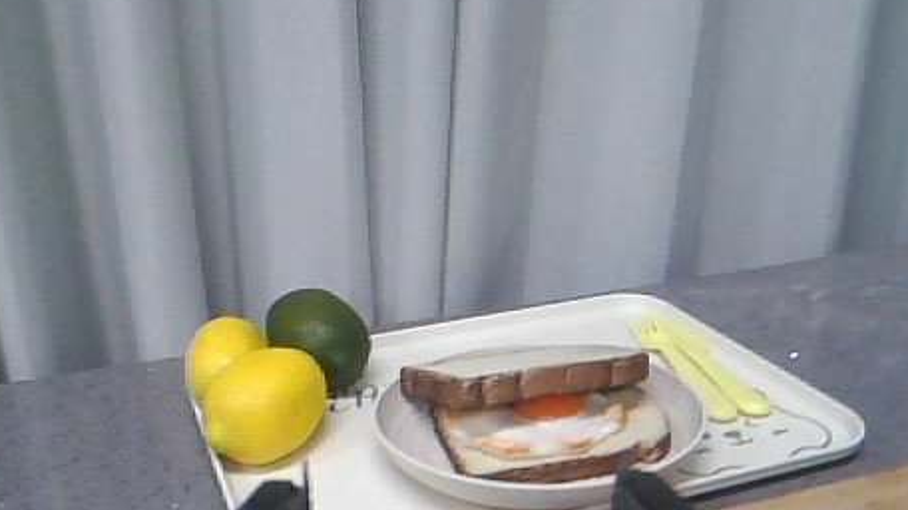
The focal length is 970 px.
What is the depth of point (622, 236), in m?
0.86
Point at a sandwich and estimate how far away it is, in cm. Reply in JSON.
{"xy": [540, 413], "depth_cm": 56.5}
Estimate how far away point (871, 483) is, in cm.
53.1
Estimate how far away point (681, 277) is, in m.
0.89
